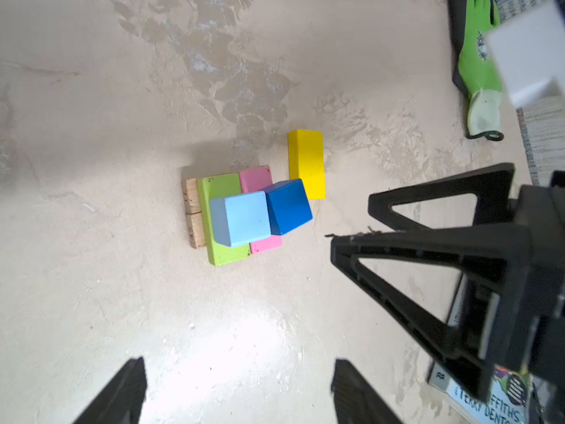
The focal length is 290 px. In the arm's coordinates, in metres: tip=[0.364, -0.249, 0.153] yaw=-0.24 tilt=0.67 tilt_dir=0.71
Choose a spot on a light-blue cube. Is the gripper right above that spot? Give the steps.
Light-blue cube: at (239, 213)
Where the gripper would land: (158, 266)
Gap right in the picture ≈ 0.040 m
Gap up in the picture ≈ 0.038 m
Picture right, in the arm's axes = (cos(yaw), sin(yaw)) = (cos(-0.24), sin(-0.24)) = (0.971, -0.238)
Picture up, in the arm's axes = (-sin(yaw), cos(yaw)) = (0.238, 0.971)
Move = gap right · picture right + gap up · picture up = 0.040 · (0.971, -0.238) + 0.038 · (0.238, 0.971) = (0.048, 0.027) m
New position = tip + move = (0.364, -0.249) + (0.048, 0.027) = (0.412, -0.222) m
Length of the move = √(0.048² + 0.027²) = 0.055 m
Lined up (within 0.02 m)? 0.055 ≥ 0.02, so no
